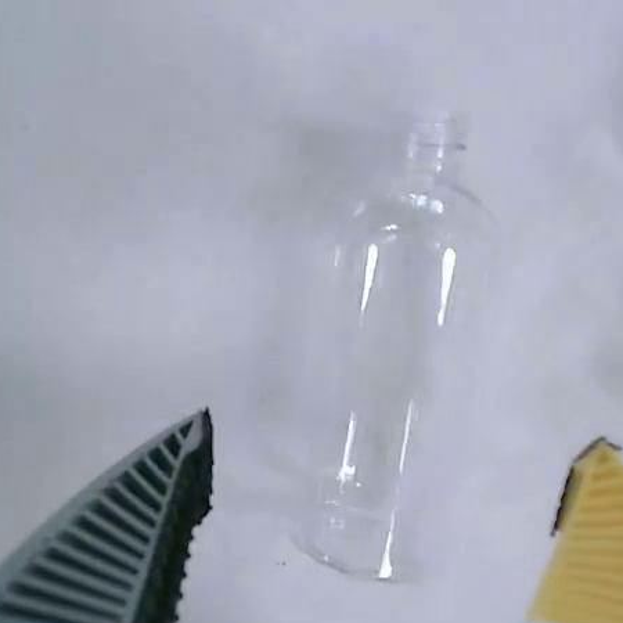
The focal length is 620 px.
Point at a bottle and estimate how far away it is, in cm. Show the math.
Position in the image: (393, 291)
Edge pixels: (363, 576), (412, 118)
Apparent size = √((412 - 363)² + (576 - 118)²) = 461 px
Actual size ≈ 13.6 cm
Distance from the camera = focal length · actual size / apparent size = 620 · 13.6 / 461 = 18.3 cm
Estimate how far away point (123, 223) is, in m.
0.181
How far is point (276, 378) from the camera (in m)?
0.185
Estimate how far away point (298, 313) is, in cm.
18.3
